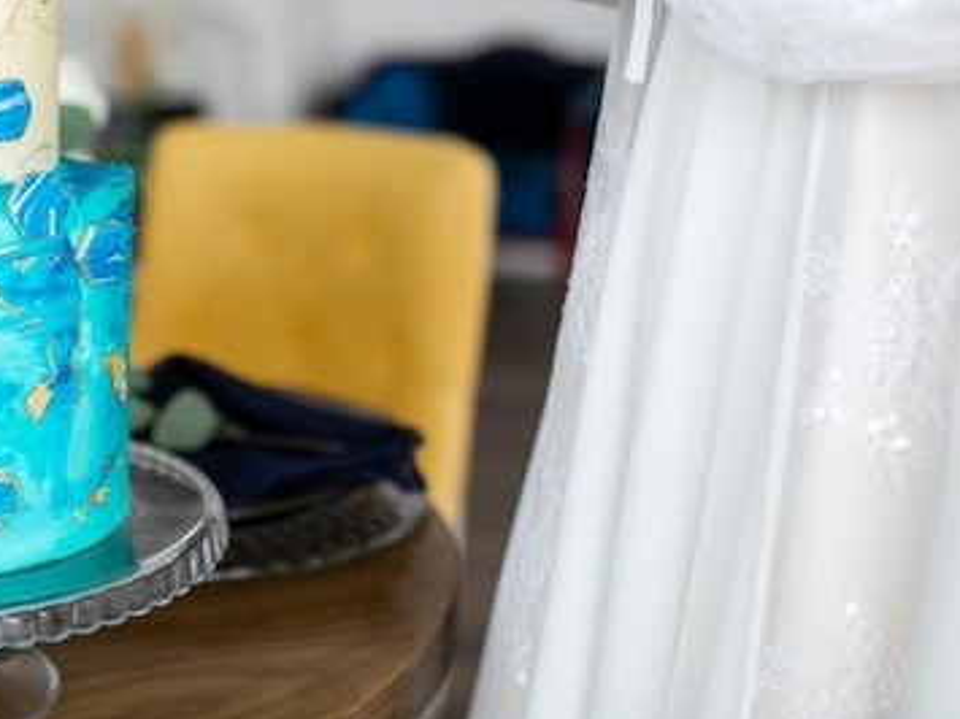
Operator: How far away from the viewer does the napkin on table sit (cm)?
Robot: 112.3 centimetres
